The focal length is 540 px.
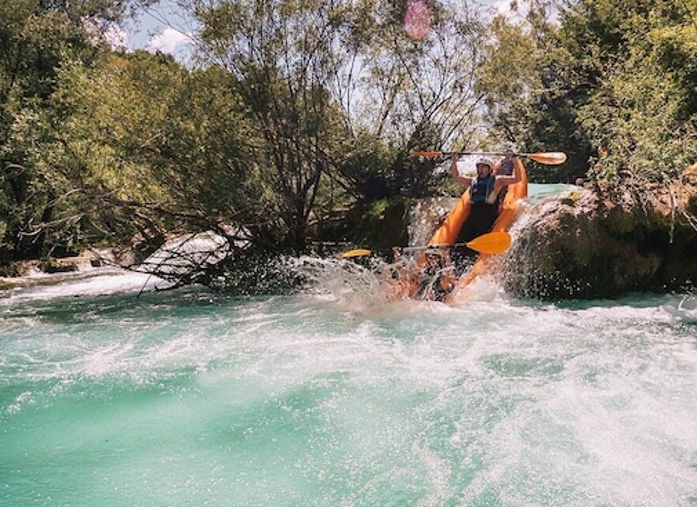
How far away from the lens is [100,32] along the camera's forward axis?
17882 millimetres

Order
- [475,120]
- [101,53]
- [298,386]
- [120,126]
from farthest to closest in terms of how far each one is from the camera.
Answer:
[101,53]
[475,120]
[120,126]
[298,386]

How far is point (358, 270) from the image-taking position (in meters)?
7.74

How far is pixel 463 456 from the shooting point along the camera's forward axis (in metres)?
2.83

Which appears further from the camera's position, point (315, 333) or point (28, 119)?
point (28, 119)

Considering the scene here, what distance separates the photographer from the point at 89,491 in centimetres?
281

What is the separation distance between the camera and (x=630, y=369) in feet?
12.9

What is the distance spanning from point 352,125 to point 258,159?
2.08m

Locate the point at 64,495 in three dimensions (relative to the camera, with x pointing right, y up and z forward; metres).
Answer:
(-1.33, -1.14, 2.79)

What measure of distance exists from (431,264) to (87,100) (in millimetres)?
5655

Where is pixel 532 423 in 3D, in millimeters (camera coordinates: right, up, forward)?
(1100, -1012, 3134)

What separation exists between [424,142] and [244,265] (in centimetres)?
422

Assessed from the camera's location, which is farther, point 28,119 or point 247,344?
point 28,119

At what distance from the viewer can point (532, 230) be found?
713 centimetres

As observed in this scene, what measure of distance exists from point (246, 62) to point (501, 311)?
546 cm

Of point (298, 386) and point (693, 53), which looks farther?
point (693, 53)

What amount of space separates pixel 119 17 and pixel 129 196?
13.5 metres

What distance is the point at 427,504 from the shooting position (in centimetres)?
243

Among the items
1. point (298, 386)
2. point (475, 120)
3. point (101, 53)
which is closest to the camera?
point (298, 386)

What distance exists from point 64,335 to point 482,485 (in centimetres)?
533

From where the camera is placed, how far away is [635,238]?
22.3 ft

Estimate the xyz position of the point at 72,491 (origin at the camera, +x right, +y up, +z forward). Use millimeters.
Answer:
(-1307, -1140, 2826)

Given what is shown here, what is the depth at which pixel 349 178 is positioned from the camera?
34.4 feet
